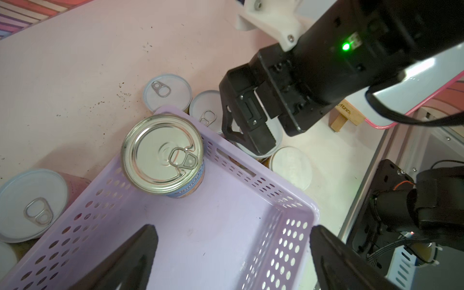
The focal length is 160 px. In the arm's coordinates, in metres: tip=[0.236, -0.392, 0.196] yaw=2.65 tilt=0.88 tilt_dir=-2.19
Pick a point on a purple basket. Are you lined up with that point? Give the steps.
Purple basket: pixel (234, 232)
Where the gripper would land, going straight down: (215, 222)
Gap right in the image ≈ 0.030 m
Gap up in the image ≈ -0.012 m
Image right, in the arm's axes = (cos(yaw), sin(yaw)) = (cos(2.65), sin(2.65)) = (-0.882, 0.472)
Image up, in the arm's axes = (-sin(yaw), cos(yaw)) = (-0.472, -0.882)
Move = gap right * image right + gap up * image up = 0.030 * (-0.882, 0.472) + (-0.012) * (-0.472, -0.882) = (-0.021, 0.025) m
Target = tip + move = (0.236, -0.392) + (-0.021, 0.025) = (0.215, -0.367) m
Length of the move = sqrt((-0.021)^2 + 0.025^2) = 0.033 m
Lined up (within 0.02 m)? 0.033 >= 0.02, so no
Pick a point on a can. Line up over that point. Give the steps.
Can: pixel (162, 150)
Where the gripper would land, going straight down: (215, 222)
Gap right in the image ≈ -0.068 m
Gap up in the image ≈ 0.072 m
Image right, in the arm's axes = (cos(yaw), sin(yaw)) = (cos(2.65), sin(2.65)) = (-0.882, 0.472)
Image up, in the arm's axes = (-sin(yaw), cos(yaw)) = (-0.472, -0.882)
Move = gap right * image right + gap up * image up = -0.068 * (-0.882, 0.472) + 0.072 * (-0.472, -0.882) = (0.026, -0.096) m
Target = tip + move = (0.236, -0.392) + (0.026, -0.096) = (0.262, -0.488) m
Length of the move = sqrt(0.026^2 + (-0.096)^2) = 0.099 m
Lined up before the move (within 0.02 m)? 0.099 >= 0.02, so no
